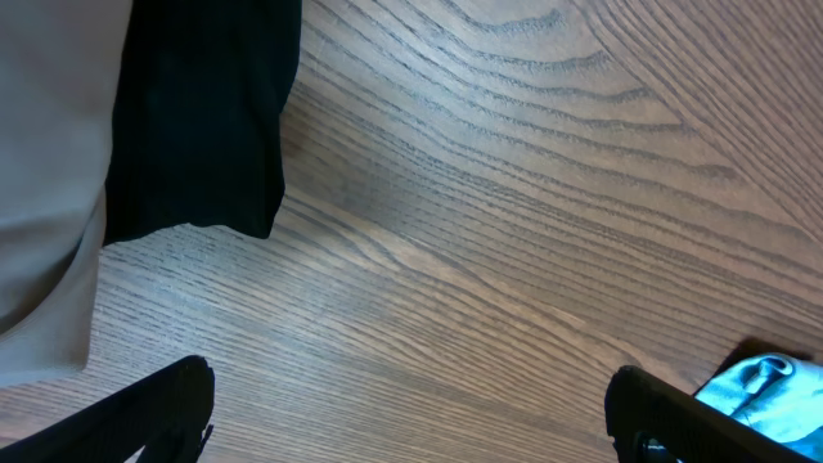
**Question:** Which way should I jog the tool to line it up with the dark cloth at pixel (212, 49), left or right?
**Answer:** Left.

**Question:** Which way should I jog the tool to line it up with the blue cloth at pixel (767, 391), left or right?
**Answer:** Right.

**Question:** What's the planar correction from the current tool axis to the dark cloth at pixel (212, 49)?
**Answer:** Left: 4.9 cm / up: 6.8 cm.

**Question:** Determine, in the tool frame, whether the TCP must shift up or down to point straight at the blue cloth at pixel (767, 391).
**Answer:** Down.

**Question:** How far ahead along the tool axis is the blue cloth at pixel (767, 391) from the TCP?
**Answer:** 13.9 cm.

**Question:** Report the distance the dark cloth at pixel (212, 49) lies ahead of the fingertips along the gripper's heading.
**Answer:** 4.1 cm.

